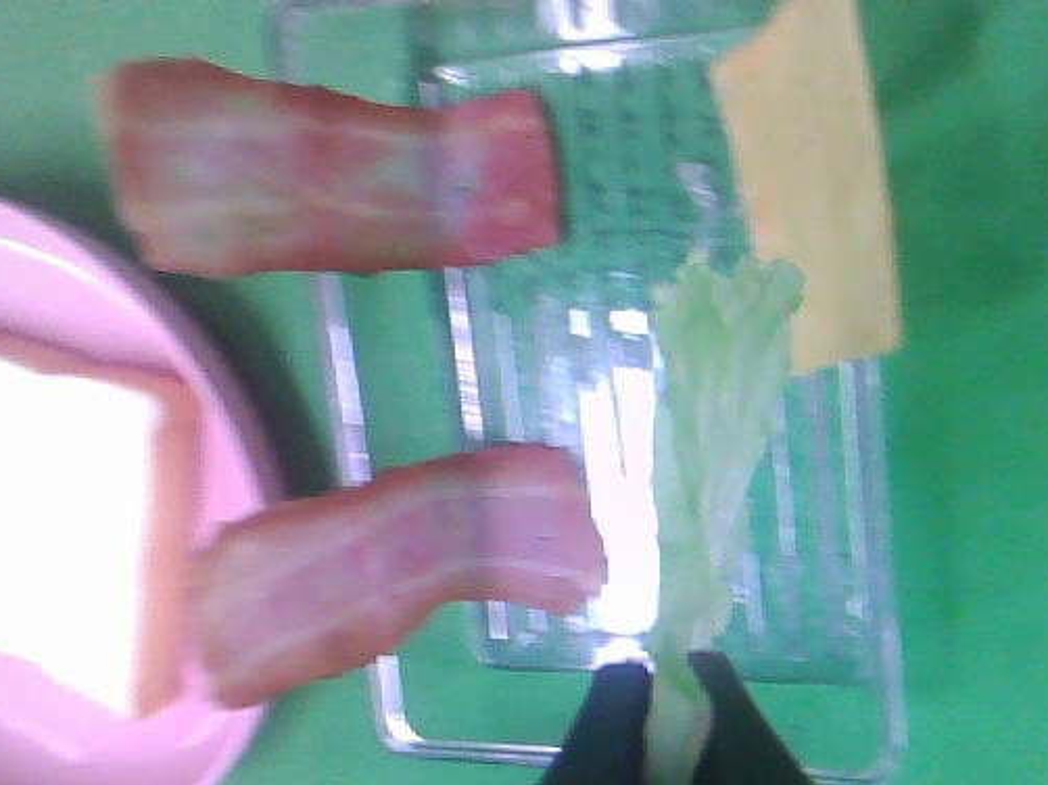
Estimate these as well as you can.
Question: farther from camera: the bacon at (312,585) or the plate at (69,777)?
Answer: plate

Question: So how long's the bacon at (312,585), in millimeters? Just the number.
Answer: 107

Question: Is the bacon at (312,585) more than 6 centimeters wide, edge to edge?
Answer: no

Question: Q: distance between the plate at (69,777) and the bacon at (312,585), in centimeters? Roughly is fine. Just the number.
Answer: 17

